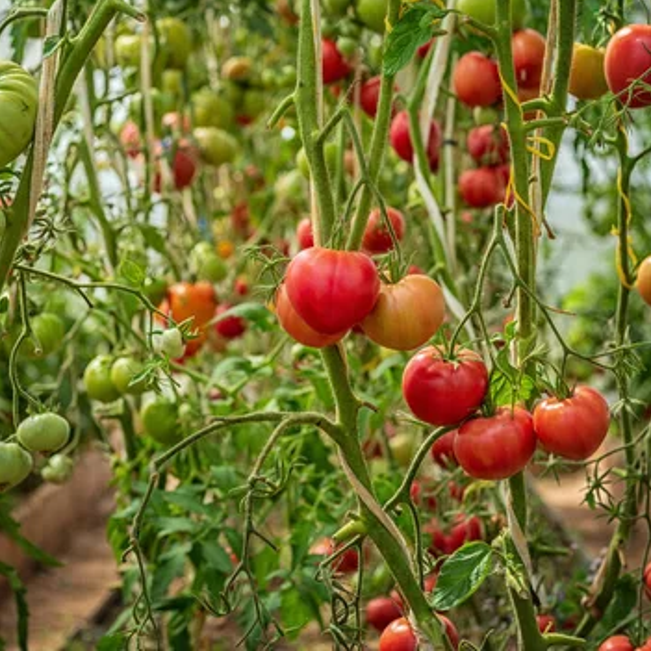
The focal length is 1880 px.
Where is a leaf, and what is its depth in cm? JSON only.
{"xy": [462, 575], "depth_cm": 150.9}
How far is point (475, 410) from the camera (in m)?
1.539
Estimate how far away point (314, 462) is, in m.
2.252
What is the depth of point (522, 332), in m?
1.602
